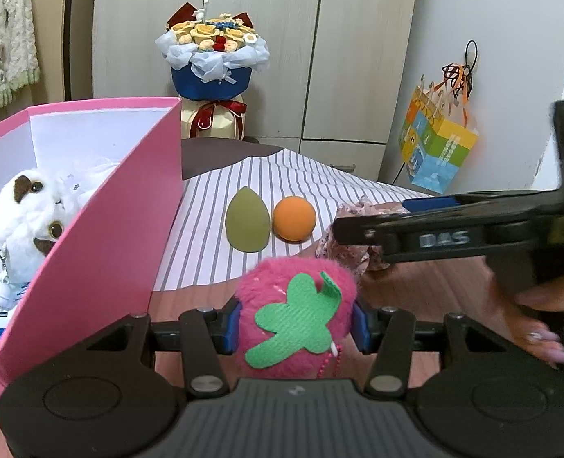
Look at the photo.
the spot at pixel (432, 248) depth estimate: 13 cm.
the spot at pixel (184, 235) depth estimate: 27 cm.
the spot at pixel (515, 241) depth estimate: 11 cm.
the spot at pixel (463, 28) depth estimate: 62 cm.
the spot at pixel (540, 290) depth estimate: 11 cm.
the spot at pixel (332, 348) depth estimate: 11 cm.
